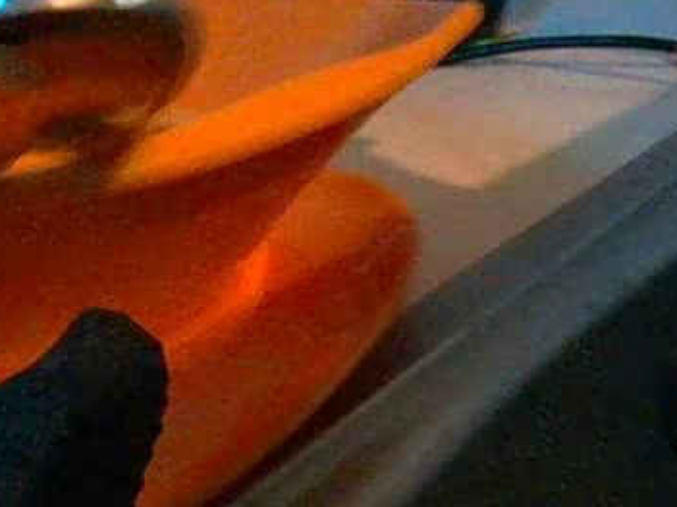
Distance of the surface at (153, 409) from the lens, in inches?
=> 3.7 inches
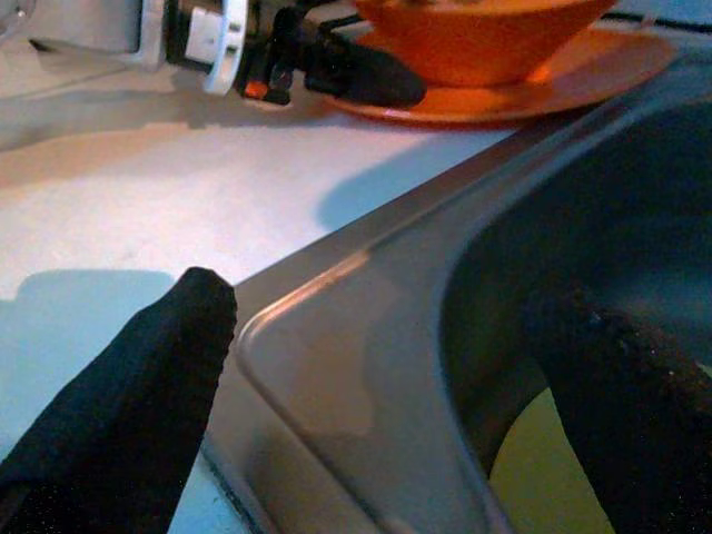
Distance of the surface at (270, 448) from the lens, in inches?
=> 4.5 inches
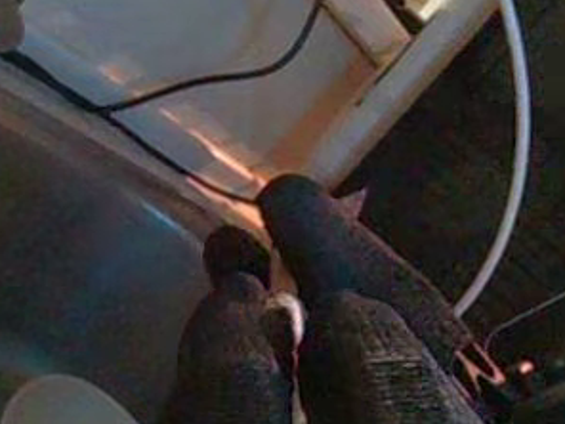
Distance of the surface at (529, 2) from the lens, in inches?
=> 23.7 inches
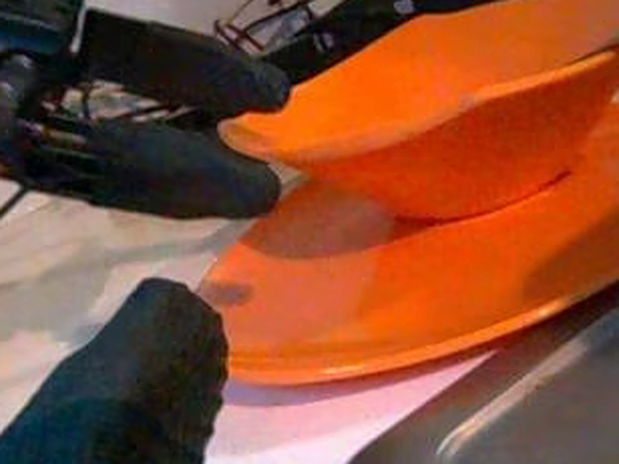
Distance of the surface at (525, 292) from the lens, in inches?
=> 9.7 inches
